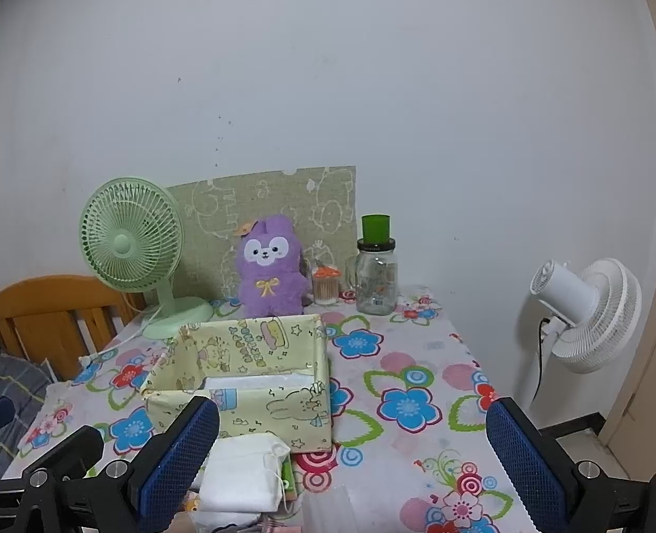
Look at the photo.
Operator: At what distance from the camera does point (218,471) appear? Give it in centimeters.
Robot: 23.2 centimeters.
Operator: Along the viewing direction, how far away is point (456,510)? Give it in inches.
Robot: 8.4 inches.
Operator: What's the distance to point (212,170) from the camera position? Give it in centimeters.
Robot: 66.9 centimeters.
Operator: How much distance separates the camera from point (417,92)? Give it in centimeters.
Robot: 61.0 centimeters.
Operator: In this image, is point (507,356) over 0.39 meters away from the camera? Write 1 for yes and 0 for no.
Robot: 1
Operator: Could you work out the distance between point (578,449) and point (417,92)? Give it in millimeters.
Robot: 1409 millimeters.
